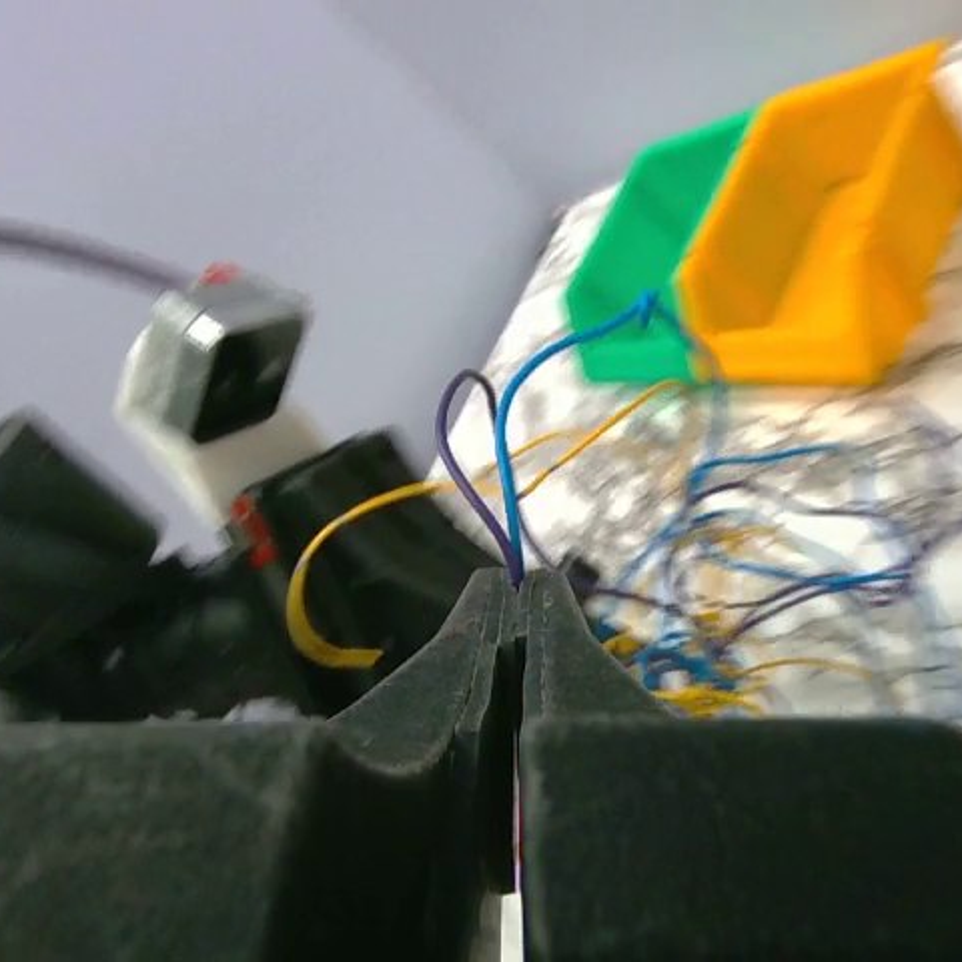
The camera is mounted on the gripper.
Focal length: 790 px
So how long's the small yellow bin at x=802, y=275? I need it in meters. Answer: 0.194 meters
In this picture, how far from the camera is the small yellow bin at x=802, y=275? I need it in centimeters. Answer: 50.9 centimeters
